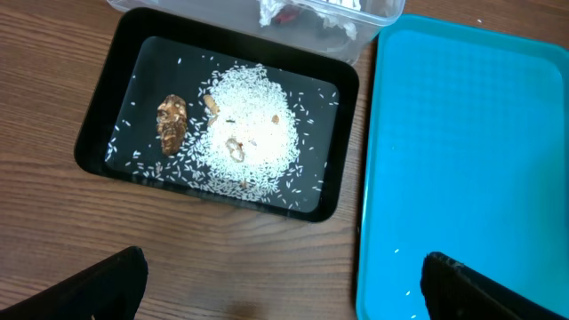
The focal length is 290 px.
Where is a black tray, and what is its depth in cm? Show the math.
Position in the image: (158, 38)
Edges: (98, 86), (347, 142)
Apparent size = sqrt((347 - 98)**2 + (142 - 86)**2) = 255 px
True size ~ 27.3 cm
Depth = focal length * true size / apparent size = 290 * 27.3 / 255 = 31.0 cm
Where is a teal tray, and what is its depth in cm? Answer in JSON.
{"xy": [465, 194], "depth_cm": 36.8}
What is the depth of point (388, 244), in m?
0.344
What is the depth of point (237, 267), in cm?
32.1
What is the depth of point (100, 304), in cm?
7.3
